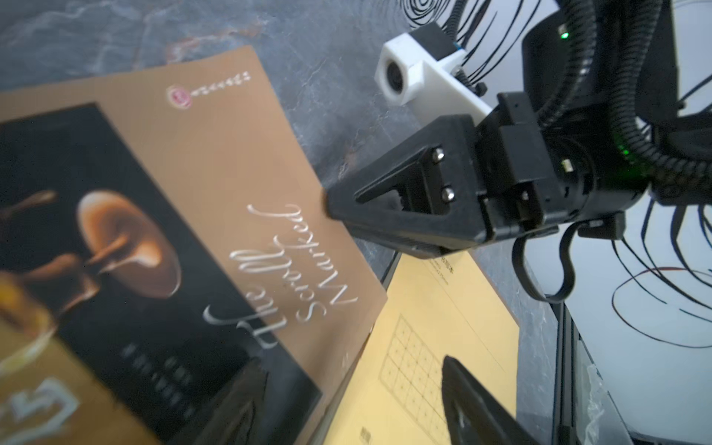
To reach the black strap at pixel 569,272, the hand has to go right.
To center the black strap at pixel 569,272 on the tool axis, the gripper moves 15.4 cm right and 2.0 cm down.
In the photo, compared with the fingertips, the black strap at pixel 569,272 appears higher.
